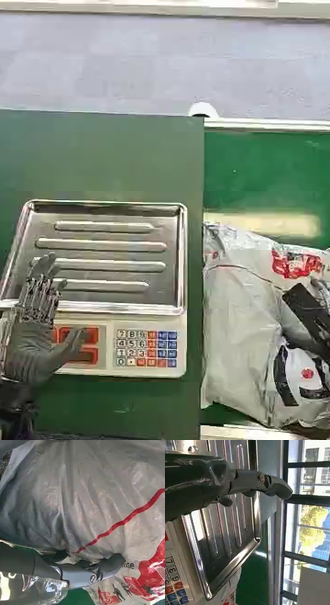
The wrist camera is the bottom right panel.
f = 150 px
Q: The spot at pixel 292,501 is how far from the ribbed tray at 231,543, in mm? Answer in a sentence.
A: The ribbed tray at 231,543 and the spot at pixel 292,501 sit about 2086 millimetres from each other.
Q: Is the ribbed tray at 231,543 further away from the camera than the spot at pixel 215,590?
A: yes
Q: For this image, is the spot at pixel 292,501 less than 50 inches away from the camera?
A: no
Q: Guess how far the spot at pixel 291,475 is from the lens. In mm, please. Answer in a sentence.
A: The camera is separated from the spot at pixel 291,475 by 2309 millimetres.
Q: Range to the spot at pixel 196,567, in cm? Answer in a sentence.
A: From the viewpoint of this photo, the spot at pixel 196,567 is 26 centimetres away.
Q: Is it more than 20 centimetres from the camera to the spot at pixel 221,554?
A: yes
